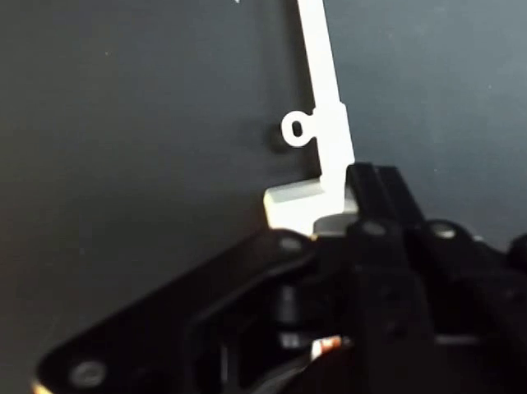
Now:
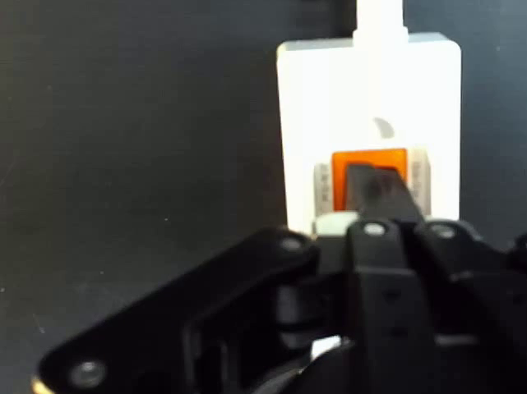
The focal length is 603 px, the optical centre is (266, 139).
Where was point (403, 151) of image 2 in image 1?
hidden
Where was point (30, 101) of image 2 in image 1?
[58, 266]
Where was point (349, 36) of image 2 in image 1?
[317, 178]
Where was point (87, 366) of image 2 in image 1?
on the gripper
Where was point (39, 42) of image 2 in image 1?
[63, 215]
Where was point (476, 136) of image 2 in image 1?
hidden
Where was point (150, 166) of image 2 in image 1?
hidden
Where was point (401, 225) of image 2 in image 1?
on the gripper
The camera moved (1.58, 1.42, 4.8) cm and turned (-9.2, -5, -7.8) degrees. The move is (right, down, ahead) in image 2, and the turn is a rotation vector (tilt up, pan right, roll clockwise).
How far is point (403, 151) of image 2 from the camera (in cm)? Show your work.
In image 1: hidden, so can't triangulate
Estimated depth ≈ 18.3 cm
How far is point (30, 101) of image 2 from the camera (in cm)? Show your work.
In image 1: (58, 266)
Lens distortion: small
With the camera's turn undone = (58, 266) rotated by (9.2, 5, 7.8) degrees = (110, 141)
Shift in x = 110 - 30 = 80 px
Pixels from centre = 110 - 266 = -156 px
Depth = (focal length * move right - pixels from centre * move ahead) / shift = (603 * 1.58 - (-156) * 4.8) / 80 = (952.74 - (-748.8)) / 80 = 1701.54 / 80 = 21.3 cm
